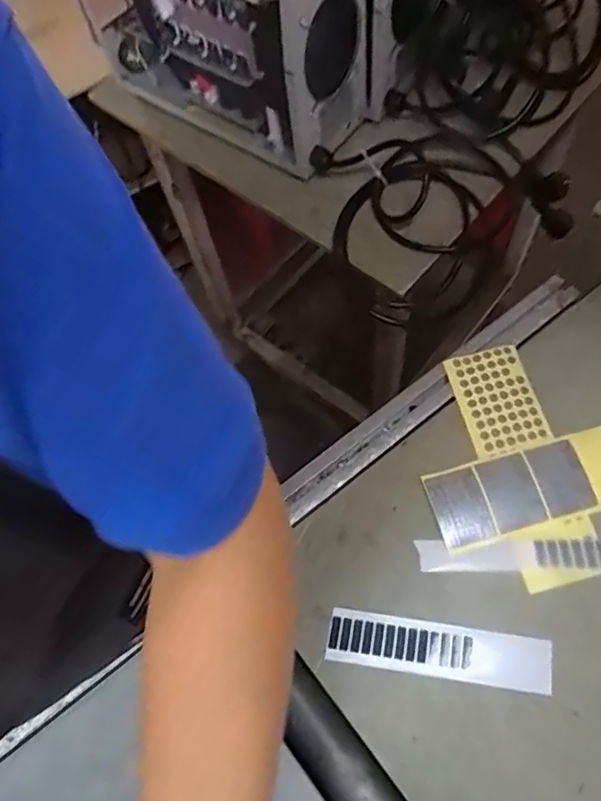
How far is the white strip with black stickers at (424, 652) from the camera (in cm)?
49.0
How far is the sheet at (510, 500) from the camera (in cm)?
54.6
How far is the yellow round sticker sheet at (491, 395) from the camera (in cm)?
59.3
